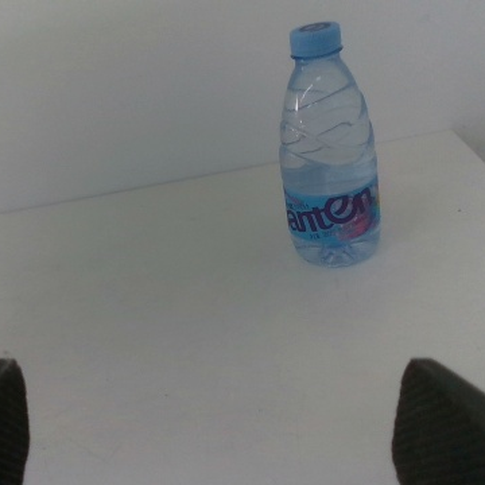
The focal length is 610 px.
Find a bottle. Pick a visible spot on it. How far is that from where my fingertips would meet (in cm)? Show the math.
Where the fingertips would meet: at (213, 403), depth ~ 11.9 cm
Bottle: at (328, 132), depth ~ 38.9 cm
Ahead = object depth - fingertip depth = 38.9 - 11.9 = 27.0 cm
Right of the fingertips ~ 8.8 cm
Down from the fingertips ~ -10.1 cm
Distance = sqrt(ahead**2 + right**2 + down**2) = sqrt(27.0**2 + 8.8**2 + (-10.1)**2) = 30.1 cm
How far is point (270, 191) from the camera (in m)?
0.57
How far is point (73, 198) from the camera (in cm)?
66.5
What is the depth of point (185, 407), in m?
0.35
